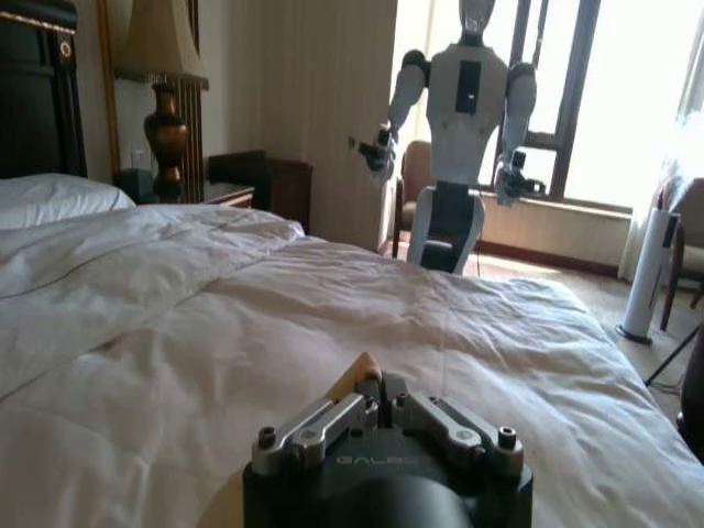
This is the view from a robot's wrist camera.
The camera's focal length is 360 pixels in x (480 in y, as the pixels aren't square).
Prompt: What's the depth to the point at column 322, row 366?
Response: It's 67.6 cm away.

Prompt: Please verify whether the lens is less than 610 cm from the point at column 666, row 108. True or false?
Response: true

Prompt: How far away does the point at column 347, row 33 sit from the point where this was shot?
Response: Its depth is about 299.1 cm.

Prompt: Please tell me the depth of the point at column 257, row 136 as seen from the camera.
Response: I'd say 319.7 cm.

Prompt: i need the depth for the point at column 187, row 487
Response: About 44.4 cm.

Prompt: Which is the more faraway one, the point at column 405, row 292 or the point at column 47, row 427?
Response: I think the point at column 405, row 292.

Prompt: So how far is the point at column 187, row 487 from the point at column 347, row 33?
Response: I get 306.7 cm.

